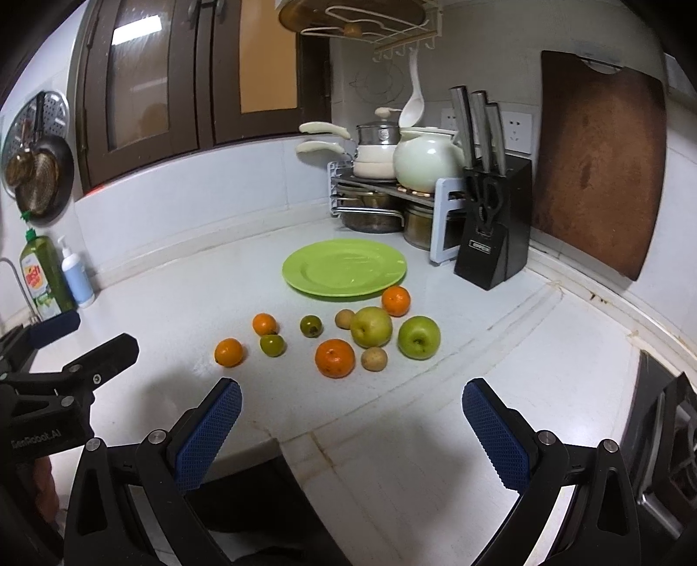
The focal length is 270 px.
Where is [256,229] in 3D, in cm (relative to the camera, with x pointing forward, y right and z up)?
(67.2, -25.9, 18.7)

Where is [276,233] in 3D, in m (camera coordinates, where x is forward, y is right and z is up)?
(0.680, -0.203, 0.175)

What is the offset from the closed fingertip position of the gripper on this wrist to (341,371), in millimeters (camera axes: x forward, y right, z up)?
(145, -13, -39)

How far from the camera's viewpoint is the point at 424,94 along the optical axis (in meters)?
0.55

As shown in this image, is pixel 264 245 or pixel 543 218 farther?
pixel 264 245

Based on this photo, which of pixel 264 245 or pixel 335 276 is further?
pixel 264 245

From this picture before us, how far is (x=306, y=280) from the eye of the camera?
44.2 cm

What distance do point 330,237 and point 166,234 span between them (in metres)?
0.43

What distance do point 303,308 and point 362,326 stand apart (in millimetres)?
124

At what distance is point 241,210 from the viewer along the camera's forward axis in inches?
25.19

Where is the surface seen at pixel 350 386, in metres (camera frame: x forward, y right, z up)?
(0.275, -0.002, -0.092)

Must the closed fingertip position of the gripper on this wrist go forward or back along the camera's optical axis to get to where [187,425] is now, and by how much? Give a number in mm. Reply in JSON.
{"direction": "back", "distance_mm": 59}

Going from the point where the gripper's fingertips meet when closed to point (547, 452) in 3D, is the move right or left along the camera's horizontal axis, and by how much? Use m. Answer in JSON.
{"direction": "right", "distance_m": 0.059}

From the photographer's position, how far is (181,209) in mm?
545

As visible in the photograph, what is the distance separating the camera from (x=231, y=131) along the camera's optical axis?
565 mm

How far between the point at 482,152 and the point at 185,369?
0.51m

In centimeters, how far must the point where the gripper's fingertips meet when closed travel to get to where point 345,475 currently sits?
12.8

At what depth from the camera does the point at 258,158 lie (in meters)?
0.59

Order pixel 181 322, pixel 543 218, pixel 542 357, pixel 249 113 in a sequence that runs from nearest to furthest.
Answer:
pixel 542 357 → pixel 181 322 → pixel 543 218 → pixel 249 113

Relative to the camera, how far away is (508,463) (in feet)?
0.21

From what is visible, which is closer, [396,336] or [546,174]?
[396,336]

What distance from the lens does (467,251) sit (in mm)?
437

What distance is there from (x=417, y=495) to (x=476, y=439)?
0.08m

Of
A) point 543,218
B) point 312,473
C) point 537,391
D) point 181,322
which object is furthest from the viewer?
point 543,218

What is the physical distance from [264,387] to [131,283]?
0.51 meters

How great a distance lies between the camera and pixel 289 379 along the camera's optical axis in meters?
0.28

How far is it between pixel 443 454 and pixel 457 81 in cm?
73.5
